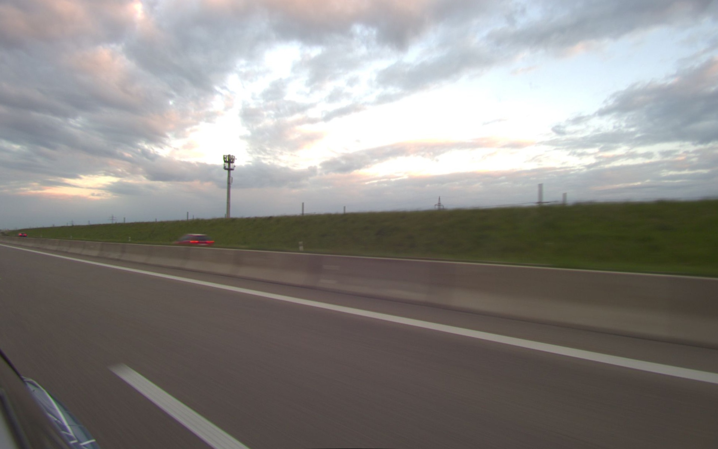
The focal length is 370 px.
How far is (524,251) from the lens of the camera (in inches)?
1035

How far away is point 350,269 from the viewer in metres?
8.41

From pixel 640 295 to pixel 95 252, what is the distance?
24659 millimetres

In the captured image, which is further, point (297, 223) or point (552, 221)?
point (297, 223)

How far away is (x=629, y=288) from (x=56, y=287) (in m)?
12.1

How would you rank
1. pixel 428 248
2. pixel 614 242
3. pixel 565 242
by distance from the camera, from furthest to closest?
pixel 428 248, pixel 565 242, pixel 614 242

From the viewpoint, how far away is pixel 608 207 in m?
26.7

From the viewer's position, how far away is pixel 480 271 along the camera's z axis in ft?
21.1

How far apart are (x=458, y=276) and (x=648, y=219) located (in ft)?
80.6

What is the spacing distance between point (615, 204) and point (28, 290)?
32052 mm

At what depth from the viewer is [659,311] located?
15.9 ft

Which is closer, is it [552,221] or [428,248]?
[552,221]

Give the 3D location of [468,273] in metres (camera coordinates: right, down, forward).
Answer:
(2.04, 0.87, 6.60)

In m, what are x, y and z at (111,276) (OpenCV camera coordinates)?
(-7.64, 1.64, 11.79)

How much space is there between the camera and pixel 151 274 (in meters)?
12.3

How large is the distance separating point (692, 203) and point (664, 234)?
3876 millimetres

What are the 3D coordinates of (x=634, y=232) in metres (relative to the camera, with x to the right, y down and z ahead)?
(17.67, 0.57, 23.48)

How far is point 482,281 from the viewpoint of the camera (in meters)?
6.39

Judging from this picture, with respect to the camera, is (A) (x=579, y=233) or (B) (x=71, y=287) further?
(A) (x=579, y=233)

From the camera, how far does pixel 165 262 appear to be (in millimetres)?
14767

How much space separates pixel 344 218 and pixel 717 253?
101 ft

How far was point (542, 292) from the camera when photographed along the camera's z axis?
5767 mm

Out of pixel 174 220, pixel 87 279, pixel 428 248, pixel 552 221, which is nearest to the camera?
pixel 87 279
